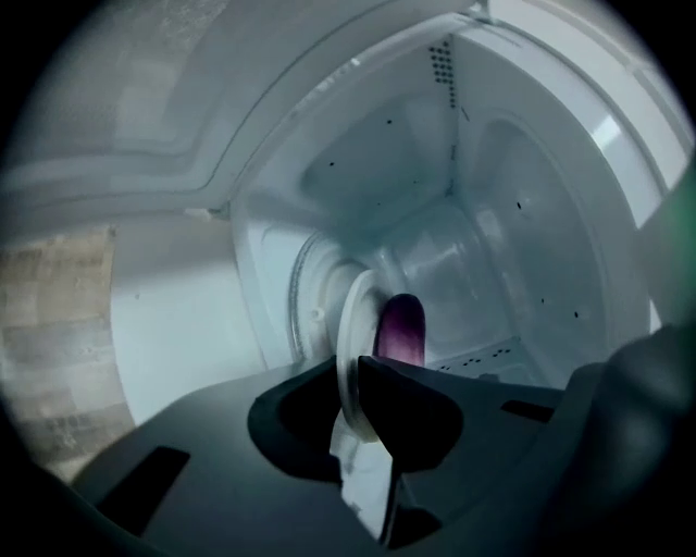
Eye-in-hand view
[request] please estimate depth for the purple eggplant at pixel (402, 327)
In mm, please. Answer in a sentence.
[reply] The camera is separated from the purple eggplant at pixel (402, 327) by 131 mm.
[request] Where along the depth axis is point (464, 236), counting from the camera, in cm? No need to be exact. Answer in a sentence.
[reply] Point (464, 236) is at a depth of 22 cm.
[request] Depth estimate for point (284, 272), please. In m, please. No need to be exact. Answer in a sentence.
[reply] Point (284, 272) sits 0.12 m from the camera.
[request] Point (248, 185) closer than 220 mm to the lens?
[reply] yes
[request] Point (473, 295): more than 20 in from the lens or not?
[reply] no
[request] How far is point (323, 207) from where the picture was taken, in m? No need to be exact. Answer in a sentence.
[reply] Point (323, 207) lies at roughly 0.16 m from the camera.
